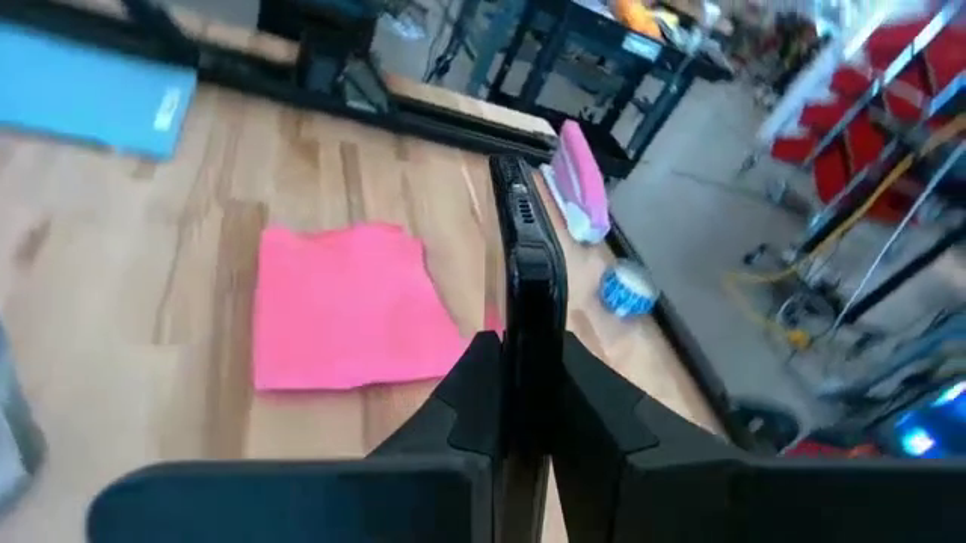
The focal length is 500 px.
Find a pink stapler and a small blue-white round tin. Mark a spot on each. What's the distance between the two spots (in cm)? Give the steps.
Pink stapler: at (571, 172), depth ~ 65.5 cm
Small blue-white round tin: at (628, 294), depth ~ 52.4 cm
Offset in the image plane ~ 16.0 cm
Depth offset = 65.5 - 52.4 = 13.1 cm
Total distance = sqrt(offset in the image plane**2 + depth offset**2) = sqrt(16.0**2 + 13.1**2) = 20.7 cm
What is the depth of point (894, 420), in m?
2.001
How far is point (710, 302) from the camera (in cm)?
244.8
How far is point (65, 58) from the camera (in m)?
0.473
